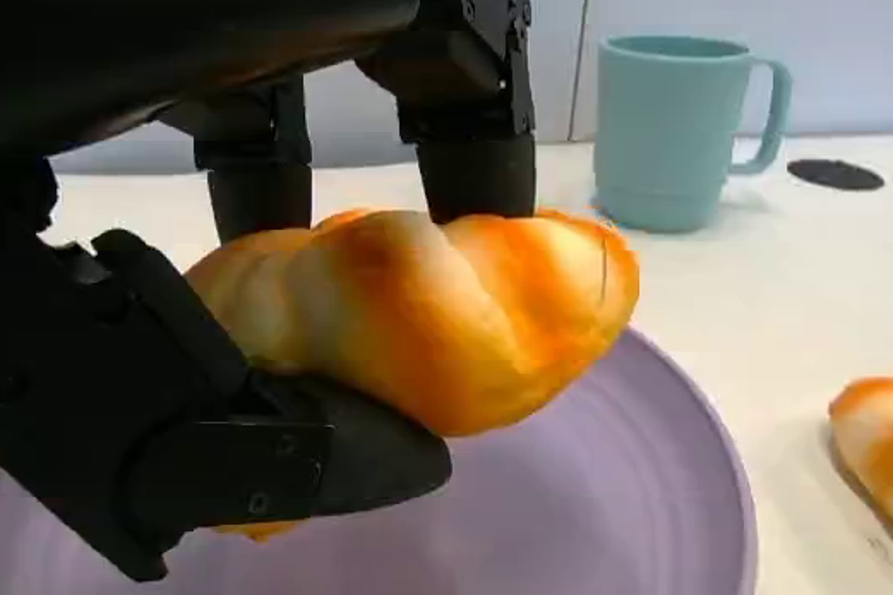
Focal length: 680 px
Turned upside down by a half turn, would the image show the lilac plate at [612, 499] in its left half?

Yes.

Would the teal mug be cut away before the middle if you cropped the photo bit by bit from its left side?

No.

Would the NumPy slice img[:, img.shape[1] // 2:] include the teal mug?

Yes.

